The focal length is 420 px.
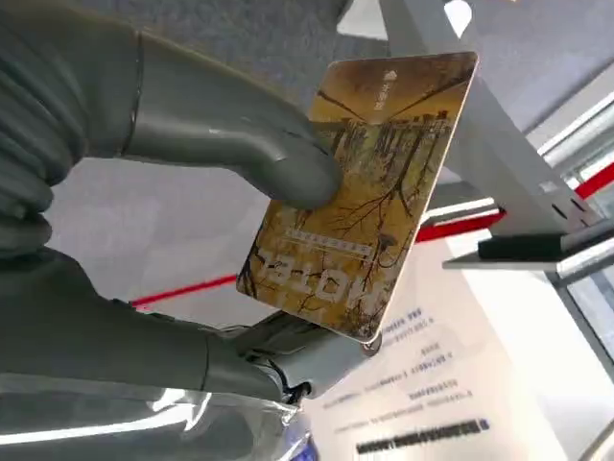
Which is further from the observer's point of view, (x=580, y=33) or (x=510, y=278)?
(x=510, y=278)

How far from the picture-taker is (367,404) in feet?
12.30

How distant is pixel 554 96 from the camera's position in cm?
269.7

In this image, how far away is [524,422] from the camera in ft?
8.33

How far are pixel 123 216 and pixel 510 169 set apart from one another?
1677 mm

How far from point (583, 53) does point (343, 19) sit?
1796 mm

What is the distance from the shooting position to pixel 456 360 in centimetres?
290.6

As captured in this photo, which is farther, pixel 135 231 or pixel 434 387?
pixel 434 387

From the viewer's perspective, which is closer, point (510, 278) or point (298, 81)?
point (298, 81)

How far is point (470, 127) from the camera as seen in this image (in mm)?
1067

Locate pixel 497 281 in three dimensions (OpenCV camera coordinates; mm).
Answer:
(1377, 372, 2899)

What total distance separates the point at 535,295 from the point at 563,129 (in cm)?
123.4

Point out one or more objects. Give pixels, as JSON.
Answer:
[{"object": "card", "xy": [362, 193]}]

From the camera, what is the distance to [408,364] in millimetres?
3289

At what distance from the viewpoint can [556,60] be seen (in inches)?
90.80

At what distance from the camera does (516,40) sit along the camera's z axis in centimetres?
198.4

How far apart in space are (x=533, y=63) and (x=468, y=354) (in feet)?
6.23

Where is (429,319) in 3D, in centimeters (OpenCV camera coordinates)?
(91.8, 66.5, 304.4)
